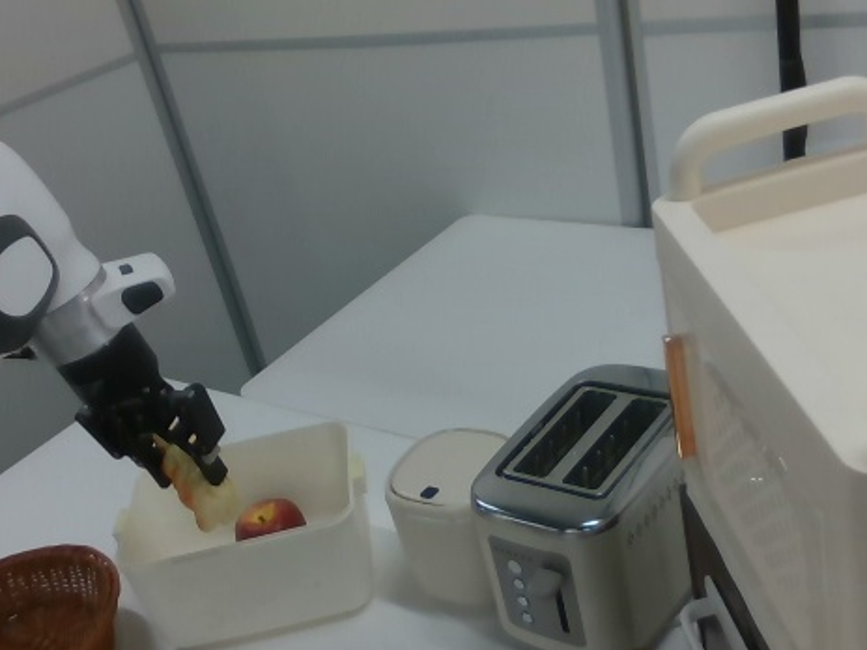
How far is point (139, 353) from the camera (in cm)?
97.4
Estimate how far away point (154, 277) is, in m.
0.942
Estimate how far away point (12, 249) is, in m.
0.833
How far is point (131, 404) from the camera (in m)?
1.003
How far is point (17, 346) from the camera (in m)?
0.849
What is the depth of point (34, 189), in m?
0.886
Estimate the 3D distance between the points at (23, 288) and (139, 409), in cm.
18.9
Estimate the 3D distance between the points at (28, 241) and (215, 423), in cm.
23.7
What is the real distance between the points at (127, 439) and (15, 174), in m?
0.264
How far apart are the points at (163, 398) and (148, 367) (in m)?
0.030
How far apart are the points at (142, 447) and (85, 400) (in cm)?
9.8
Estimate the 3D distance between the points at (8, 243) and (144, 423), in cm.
22.1
